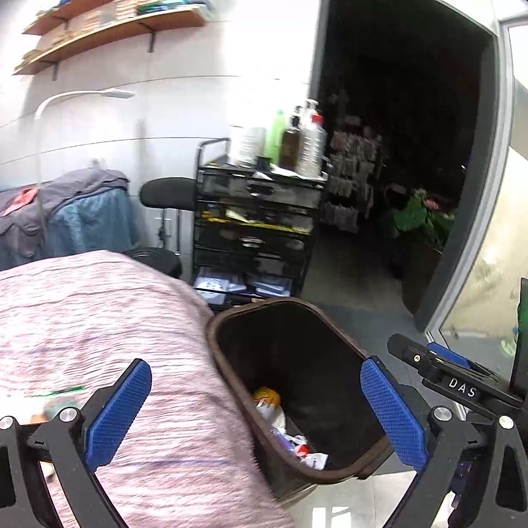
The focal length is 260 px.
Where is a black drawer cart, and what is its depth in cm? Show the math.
Pixel: (255, 226)
Edge pixels: (193, 223), (317, 228)
Size in pixels = √((317 - 193)² + (228 - 223)²) = 124 px
True size ≈ 35.1 cm
Distance from the camera = focal length · true size / size in pixels = 260 · 35.1 / 124 = 73.6 cm
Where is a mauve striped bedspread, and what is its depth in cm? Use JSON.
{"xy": [46, 326], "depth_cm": 25.5}
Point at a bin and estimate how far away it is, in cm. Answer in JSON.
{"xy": [281, 345], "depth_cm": 50.6}
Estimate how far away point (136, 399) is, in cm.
9.3
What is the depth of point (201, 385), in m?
0.245
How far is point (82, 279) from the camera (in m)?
0.329
